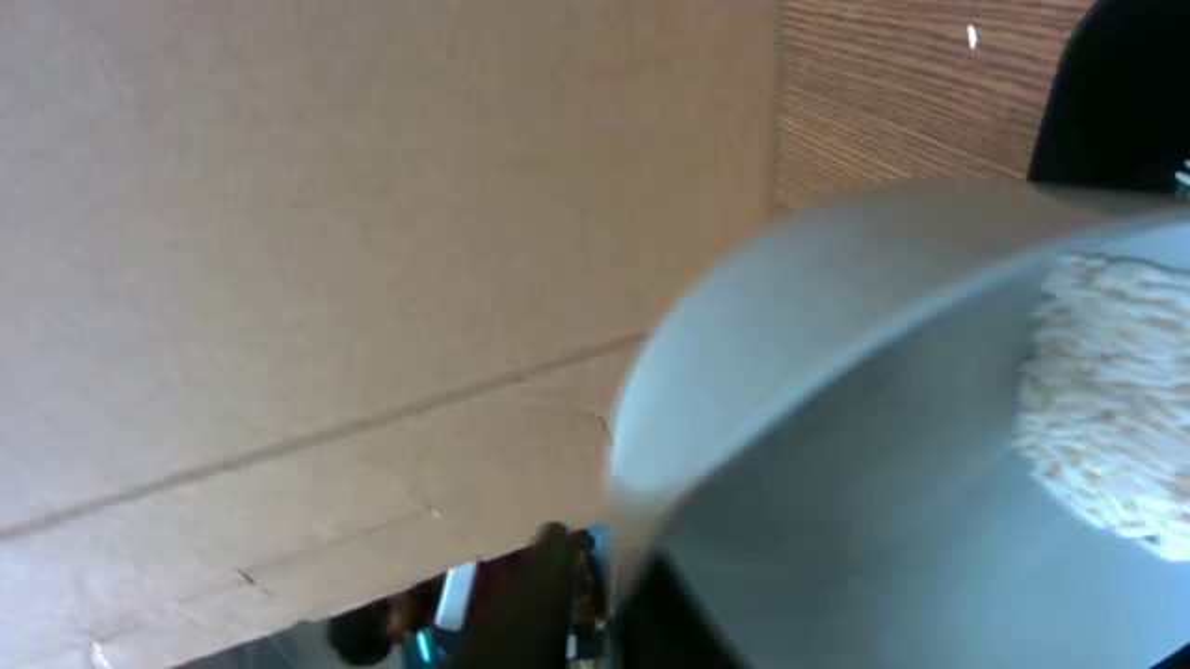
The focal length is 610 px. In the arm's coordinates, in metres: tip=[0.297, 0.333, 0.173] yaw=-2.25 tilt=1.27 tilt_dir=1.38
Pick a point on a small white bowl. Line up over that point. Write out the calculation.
Small white bowl: pixel (874, 485)
Where the gripper would land: (1135, 361)
Gap right in the picture: about -0.003 m
Gap up in the picture: about -0.036 m
Picture right, in the arm's axes = (cos(yaw), sin(yaw)) = (cos(-2.25), sin(-2.25)) = (-0.628, -0.778)
Picture up, in the arm's axes = (-sin(yaw), cos(yaw)) = (0.778, -0.628)
Move = gap right * picture right + gap up * picture up = -0.003 * (-0.628, -0.778) + (-0.036) * (0.778, -0.628) = (-0.026, 0.025) m
New position = tip + move = (0.297, 0.333) + (-0.026, 0.025) = (0.271, 0.358) m
Length of the move = sqrt((-0.026)^2 + 0.025^2) = 0.036 m
Lined up already (within 0.02 m)? 0.036 >= 0.02, so no
